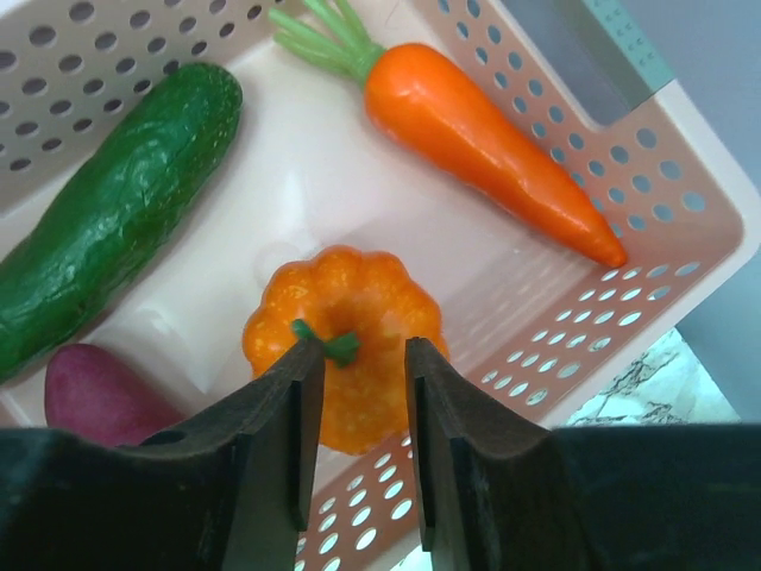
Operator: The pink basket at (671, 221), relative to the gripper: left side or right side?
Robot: right
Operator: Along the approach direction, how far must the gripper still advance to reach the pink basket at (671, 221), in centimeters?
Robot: 6
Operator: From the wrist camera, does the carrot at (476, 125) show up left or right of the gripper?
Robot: right
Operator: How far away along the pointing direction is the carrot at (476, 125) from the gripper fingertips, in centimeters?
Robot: 10
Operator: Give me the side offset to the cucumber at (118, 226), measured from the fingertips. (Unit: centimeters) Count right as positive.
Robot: -9
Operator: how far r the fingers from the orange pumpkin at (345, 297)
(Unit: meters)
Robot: 0.02
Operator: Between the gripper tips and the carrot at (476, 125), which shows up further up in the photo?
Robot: the carrot at (476, 125)
